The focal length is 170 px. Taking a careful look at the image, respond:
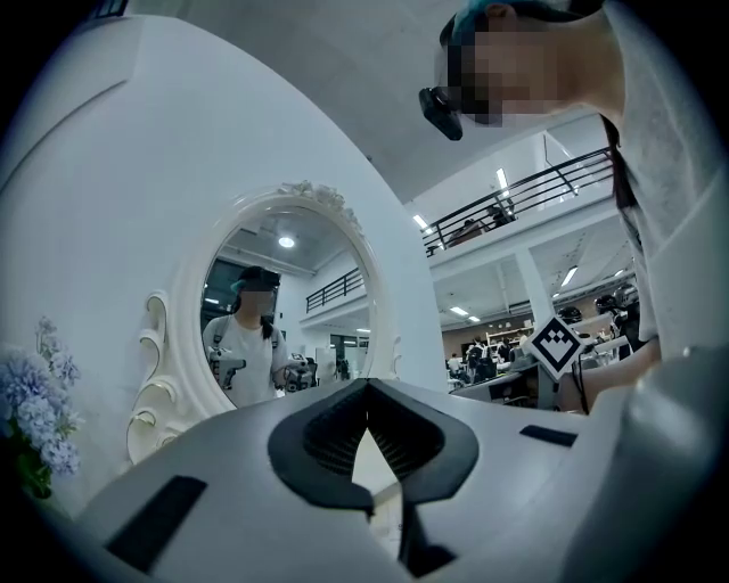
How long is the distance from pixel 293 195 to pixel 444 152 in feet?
14.87

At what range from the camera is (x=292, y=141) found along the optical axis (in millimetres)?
485

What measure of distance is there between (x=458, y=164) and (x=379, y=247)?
4.53m

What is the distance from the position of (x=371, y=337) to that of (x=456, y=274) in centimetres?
305.3

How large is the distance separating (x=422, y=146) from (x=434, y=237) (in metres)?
2.16

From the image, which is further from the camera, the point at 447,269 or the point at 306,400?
the point at 447,269

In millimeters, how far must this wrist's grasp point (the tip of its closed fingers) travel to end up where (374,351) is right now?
409

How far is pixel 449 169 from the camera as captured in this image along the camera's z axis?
3444mm

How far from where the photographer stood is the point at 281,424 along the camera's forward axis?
0.06 metres

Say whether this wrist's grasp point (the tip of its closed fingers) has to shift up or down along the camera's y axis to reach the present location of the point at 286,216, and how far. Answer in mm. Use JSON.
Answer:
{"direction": "up", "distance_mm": 261}

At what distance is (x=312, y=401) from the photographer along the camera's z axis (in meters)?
0.08

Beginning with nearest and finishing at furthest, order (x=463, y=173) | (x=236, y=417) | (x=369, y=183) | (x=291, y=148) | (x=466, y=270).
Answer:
(x=236, y=417) → (x=291, y=148) → (x=369, y=183) → (x=466, y=270) → (x=463, y=173)

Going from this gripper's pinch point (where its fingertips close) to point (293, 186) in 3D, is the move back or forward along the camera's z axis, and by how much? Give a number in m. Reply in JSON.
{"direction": "forward", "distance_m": 0.292}

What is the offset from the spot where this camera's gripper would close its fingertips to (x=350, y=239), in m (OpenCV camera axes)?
(-0.056, -0.229, 0.446)

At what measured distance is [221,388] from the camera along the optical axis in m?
0.21

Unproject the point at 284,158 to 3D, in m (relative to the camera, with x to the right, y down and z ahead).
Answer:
(-0.256, -0.426, 0.436)

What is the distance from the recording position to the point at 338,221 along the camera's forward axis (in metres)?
0.52

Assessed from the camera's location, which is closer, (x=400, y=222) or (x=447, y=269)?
(x=400, y=222)

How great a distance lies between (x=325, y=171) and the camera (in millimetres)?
573

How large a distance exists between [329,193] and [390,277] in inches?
14.67

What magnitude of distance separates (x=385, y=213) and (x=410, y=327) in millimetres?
600

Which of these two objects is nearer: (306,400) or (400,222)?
(306,400)

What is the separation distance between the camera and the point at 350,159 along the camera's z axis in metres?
0.78

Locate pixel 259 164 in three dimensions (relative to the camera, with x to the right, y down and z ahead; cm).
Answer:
(-29.0, -35.2, 36.4)

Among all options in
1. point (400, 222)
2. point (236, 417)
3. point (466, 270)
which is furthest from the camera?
point (466, 270)

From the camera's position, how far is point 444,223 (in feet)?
11.72

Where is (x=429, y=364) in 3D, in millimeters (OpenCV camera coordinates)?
(309, 345, 750)
